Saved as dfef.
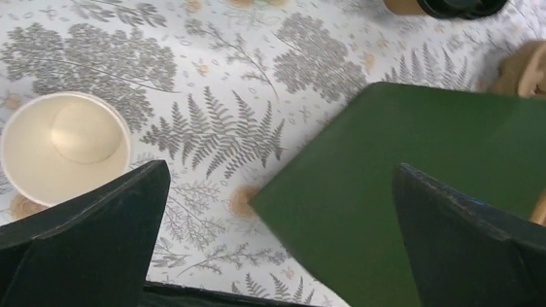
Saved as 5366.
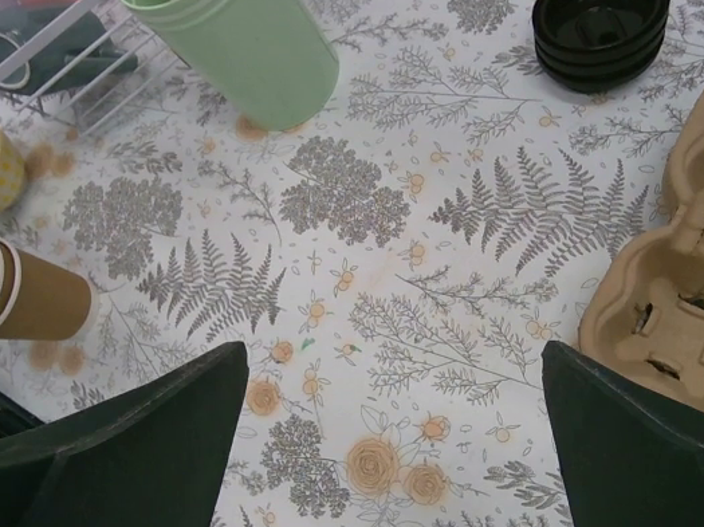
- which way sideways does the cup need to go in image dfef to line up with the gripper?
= right
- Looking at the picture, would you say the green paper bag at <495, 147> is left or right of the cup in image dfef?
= right
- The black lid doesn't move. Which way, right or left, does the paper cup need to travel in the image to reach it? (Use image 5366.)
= right
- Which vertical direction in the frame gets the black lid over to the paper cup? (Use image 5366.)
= down
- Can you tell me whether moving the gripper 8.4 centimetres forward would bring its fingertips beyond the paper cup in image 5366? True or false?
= false
